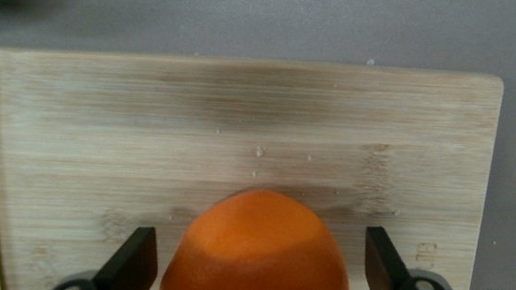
- How far forward along the gripper's axis does the bamboo cutting board at (263, 113) sit relative to the gripper's fingertips? [metres]
- 0.005 m
- How far are the gripper fingertips from the orange at (253, 258)? [metres]
- 0.039 m
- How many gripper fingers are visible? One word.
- Two
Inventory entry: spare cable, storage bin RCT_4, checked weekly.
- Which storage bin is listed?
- Bin RCT_4
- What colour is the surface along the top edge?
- The surface along the top edge is grey.
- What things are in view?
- A rounded orange object, a pale wooden board, a grey surface and dark gripper fingers are in view.
